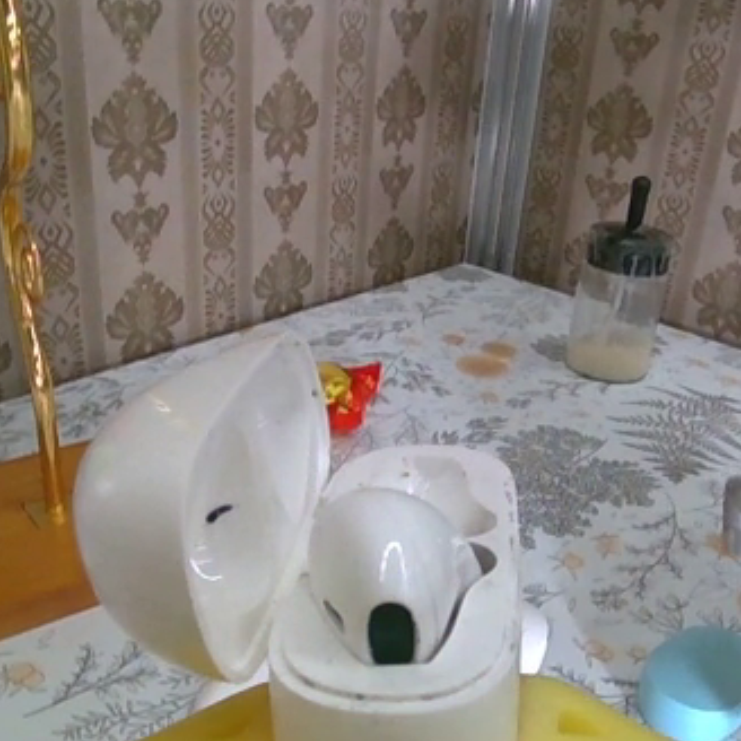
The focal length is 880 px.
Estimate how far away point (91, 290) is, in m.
0.61
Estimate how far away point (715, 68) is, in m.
0.76
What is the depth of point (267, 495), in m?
0.08
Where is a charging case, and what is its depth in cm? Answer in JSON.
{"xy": [199, 489], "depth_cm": 6.8}
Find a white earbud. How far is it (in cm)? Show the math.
Position in the image: (391, 568)
Edge pixels: (312, 533), (452, 615)
Size in pixels = sqrt((452 - 312)^2 + (615 - 533)^2) = 162 px
True size: about 1.3 cm
Depth = focal length * true size / size in pixels = 880 * 1.3 / 162 = 7.1 cm
